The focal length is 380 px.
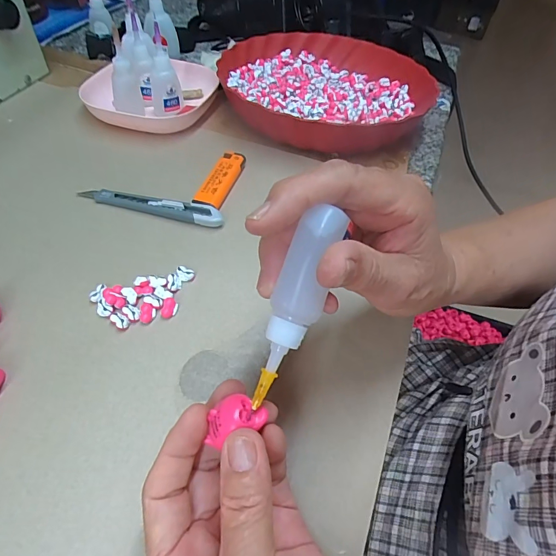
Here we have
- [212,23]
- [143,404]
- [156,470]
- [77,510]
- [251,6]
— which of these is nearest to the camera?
[156,470]

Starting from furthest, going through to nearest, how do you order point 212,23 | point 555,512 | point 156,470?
point 212,23 → point 156,470 → point 555,512

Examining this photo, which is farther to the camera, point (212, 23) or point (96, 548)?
point (212, 23)

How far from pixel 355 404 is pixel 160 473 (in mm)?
127

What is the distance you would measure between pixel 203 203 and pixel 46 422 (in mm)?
199

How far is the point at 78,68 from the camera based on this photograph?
51.4 cm

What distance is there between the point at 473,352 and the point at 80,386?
330mm

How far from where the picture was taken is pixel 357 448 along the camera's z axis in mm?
231

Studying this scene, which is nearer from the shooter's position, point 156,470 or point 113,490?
point 156,470

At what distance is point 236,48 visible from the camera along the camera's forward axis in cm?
48.5

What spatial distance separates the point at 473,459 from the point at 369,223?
0.138 m

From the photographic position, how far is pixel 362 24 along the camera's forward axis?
0.522 metres

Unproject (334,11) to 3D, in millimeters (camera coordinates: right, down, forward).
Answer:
(80, -375, 541)

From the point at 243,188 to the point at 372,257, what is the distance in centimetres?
23.1

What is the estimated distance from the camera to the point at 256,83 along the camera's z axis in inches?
18.23

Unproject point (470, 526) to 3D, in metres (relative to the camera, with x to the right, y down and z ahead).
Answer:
(0.091, 0.118, 0.182)

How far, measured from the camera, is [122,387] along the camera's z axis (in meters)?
0.241

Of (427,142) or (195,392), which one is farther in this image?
(427,142)

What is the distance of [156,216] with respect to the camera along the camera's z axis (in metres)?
0.337

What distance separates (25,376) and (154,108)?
0.326m

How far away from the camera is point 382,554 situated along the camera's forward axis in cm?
25.2

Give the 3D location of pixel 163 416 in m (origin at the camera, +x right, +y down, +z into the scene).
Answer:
(-0.069, 0.084, 0.232)

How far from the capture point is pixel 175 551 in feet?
0.521
